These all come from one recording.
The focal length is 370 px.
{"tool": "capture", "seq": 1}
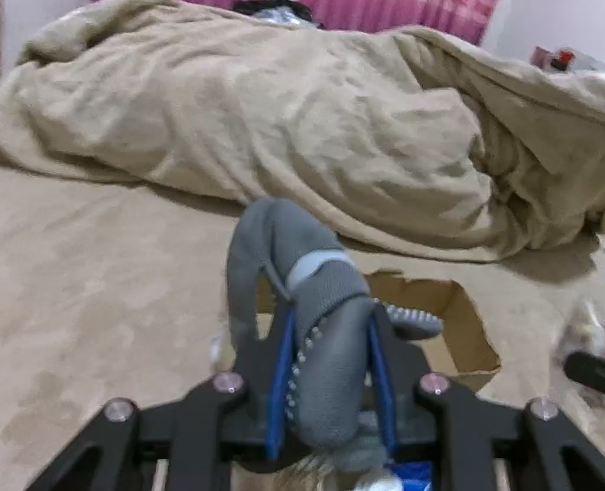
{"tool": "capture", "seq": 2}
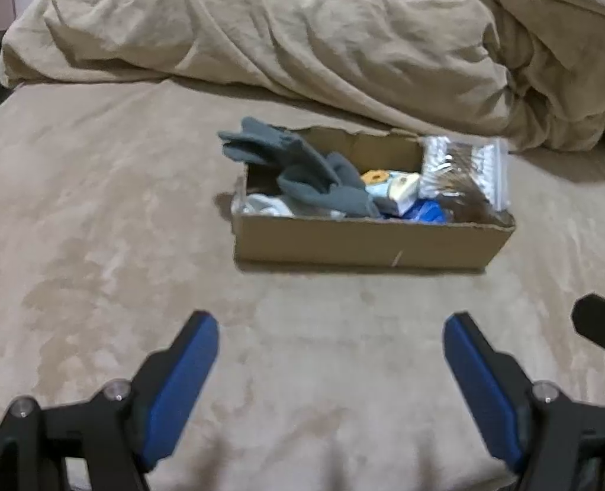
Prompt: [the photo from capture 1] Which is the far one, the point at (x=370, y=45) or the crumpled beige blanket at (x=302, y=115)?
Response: The point at (x=370, y=45)

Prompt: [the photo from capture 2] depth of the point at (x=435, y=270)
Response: 0.341 meters

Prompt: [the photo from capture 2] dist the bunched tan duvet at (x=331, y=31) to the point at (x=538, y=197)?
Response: 0.384 meters

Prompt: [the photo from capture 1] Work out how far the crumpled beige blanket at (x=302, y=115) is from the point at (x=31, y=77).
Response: 0.451 meters

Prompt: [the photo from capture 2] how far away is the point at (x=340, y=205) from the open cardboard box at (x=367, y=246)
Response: 0.044 meters

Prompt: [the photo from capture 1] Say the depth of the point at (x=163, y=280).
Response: 0.379 meters

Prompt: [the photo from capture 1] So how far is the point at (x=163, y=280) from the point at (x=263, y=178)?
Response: 0.182 meters

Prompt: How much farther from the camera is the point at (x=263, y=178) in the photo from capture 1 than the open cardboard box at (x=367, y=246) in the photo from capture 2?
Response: 0.160 meters

